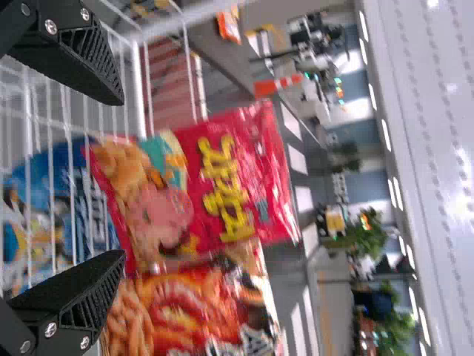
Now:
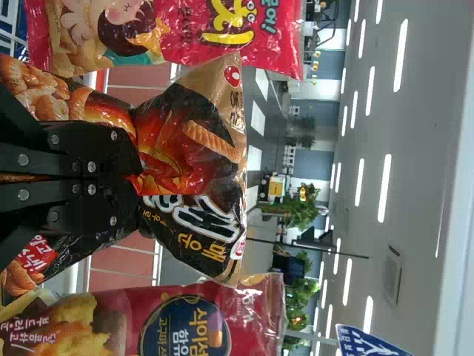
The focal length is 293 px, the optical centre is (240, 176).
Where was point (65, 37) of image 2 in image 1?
[141, 255]
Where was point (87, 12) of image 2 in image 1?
[151, 242]
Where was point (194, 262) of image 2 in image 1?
out of view
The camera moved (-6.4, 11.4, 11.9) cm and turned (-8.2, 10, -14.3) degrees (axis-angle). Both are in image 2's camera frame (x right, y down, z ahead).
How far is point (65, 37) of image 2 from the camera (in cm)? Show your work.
In image 1: (141, 255)
Lens distortion: small
Without the rotation = (141, 255) rotated by (8.2, -10, 14.3) degrees = (71, 182)
Disparity in y = 182 - 37 = 145 px
Pixels from centre = 182 - 176 = 6 px
Depth = (focal length * move down - pixels from centre * move ahead) / disparity = (293 * 11.4 - 6 * 11.9) / 145 = (3340.2 - 71.4) / 145 = 3268.8 / 145 = 22.5 cm
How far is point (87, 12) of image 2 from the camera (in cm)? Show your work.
In image 1: (151, 242)
Lens distortion: small
Without the rotation = (151, 242) rotated by (8.2, -10, 14.3) degrees = (84, 171)
Disparity in y = 171 - 12 = 159 px
Pixels from centre = 171 - 176 = -5 px
Depth = (focal length * move down - pixels from centre * move ahead) / disparity = (293 * 11.4 - (-5) * 11.9) / 159 = (3340.2 - (-59.5)) / 159 = 3399.7 / 159 = 21.4 cm
